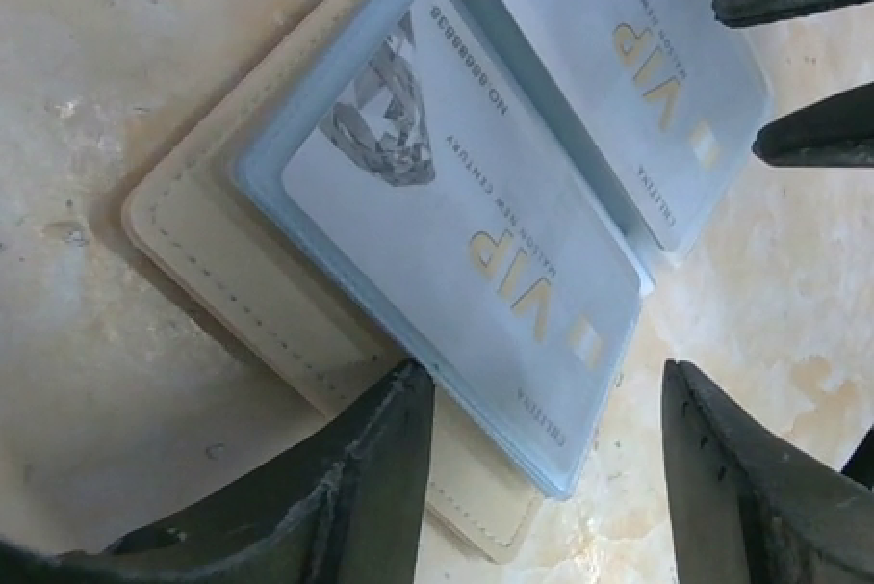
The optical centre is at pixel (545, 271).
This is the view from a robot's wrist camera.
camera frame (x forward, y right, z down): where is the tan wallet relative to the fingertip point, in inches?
-0.7, -2.1, -1.0
